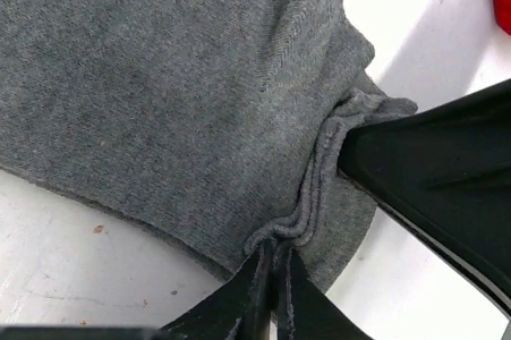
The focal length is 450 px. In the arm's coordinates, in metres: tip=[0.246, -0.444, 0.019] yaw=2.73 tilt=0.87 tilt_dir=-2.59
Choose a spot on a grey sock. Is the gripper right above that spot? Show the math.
Grey sock: pixel (162, 76)
Going straight down, the gripper lands at: (274, 254)
Gap right in the picture ≈ -0.035 m
Gap up in the picture ≈ 0.057 m
Picture right, in the arm's axes = (cos(yaw), sin(yaw)) = (cos(2.73), sin(2.73)) = (-0.916, 0.400)
Picture up, in the arm's axes = (-sin(yaw), cos(yaw)) = (-0.400, -0.916)
Move = gap right × picture right + gap up × picture up = -0.035 × (-0.916, 0.400) + 0.057 × (-0.400, -0.916) = (0.009, -0.066) m
Target = tip + move = (0.246, -0.444) + (0.009, -0.066) = (0.255, -0.510) m
Distance to move = √(0.009² + (-0.066)²) = 0.067 m
Lined up (within 0.02 m)? 0.067 ≥ 0.02, so no
